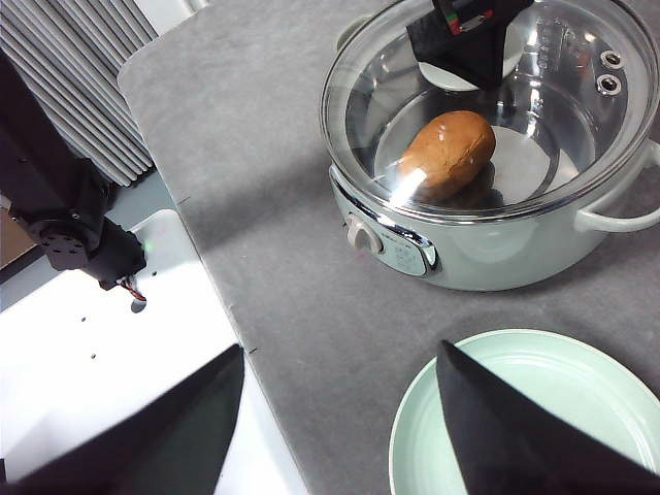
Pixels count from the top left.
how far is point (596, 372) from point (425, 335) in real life Approximately 13.3 cm.
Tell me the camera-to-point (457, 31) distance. It's about 30.5 cm away.
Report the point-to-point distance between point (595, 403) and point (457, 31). 28.5 cm
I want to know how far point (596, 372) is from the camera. It's roughly 35.1 cm from the lens.
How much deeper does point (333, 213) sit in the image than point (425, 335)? by 8.7 cm
